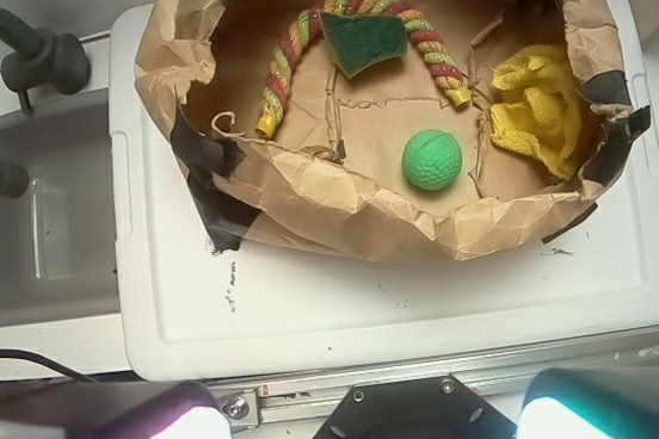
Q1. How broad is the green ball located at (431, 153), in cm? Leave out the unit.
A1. 3.9

